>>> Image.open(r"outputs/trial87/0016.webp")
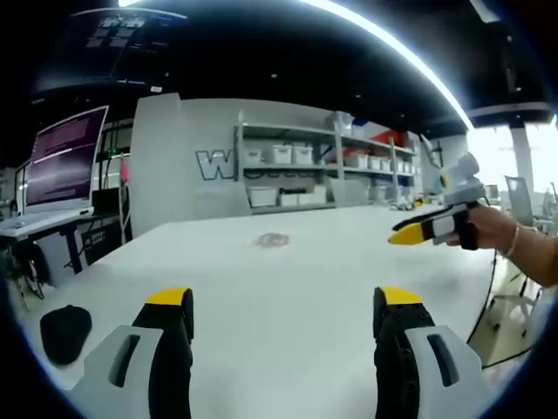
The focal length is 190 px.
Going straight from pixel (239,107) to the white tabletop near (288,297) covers 10.4 ft.
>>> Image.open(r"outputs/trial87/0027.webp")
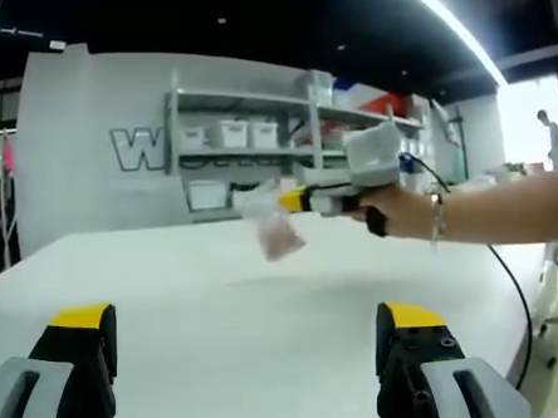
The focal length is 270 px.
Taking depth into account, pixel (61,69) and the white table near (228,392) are 10.5 ft apart.
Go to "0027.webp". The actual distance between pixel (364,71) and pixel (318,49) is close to 3.6 ft.
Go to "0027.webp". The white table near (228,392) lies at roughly 0.5 ft from the camera.
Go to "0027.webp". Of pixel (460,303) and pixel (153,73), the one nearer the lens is pixel (460,303).
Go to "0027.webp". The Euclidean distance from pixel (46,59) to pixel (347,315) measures 10.9 ft.
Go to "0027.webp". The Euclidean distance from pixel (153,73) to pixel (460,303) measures 10.5 ft.
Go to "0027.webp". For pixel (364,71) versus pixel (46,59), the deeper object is pixel (364,71).
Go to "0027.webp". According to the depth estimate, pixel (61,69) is 5.9 ft from the camera.
